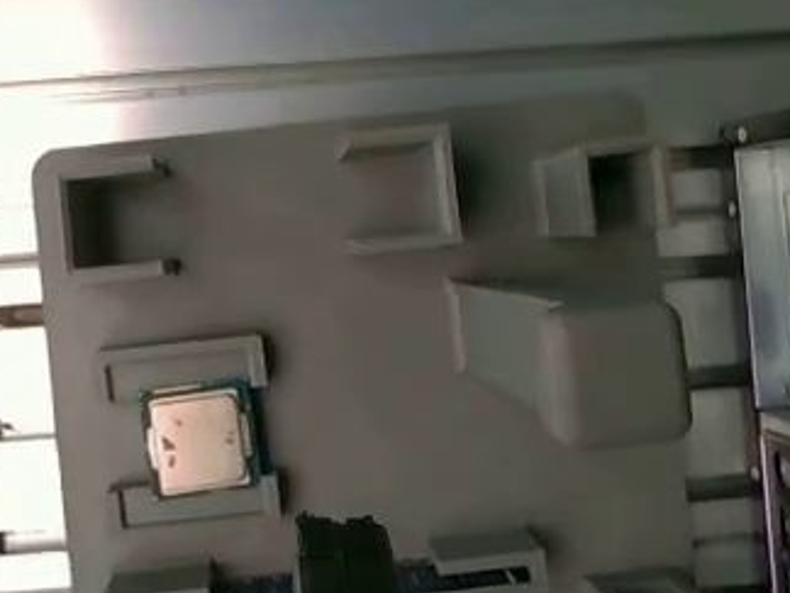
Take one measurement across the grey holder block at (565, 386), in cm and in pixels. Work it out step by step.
Actual size ≈ 3.0 cm
Endpoints: (560, 441), (574, 300)
Size in the image = √((574 - 560)² + (441 - 300)²) = 142 px
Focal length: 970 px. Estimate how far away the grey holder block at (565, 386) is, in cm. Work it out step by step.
Distance from the camera = focal length · actual size / size in the image = 970 · 3.0 / 142 = 20.5 cm
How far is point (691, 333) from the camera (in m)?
0.347
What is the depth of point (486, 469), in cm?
33.8
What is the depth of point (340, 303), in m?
0.339
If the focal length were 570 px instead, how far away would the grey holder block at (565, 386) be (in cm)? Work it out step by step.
Distance from the camera = focal length · actual size / size in the image = 570 · 3.0 / 142 = 12.0 cm
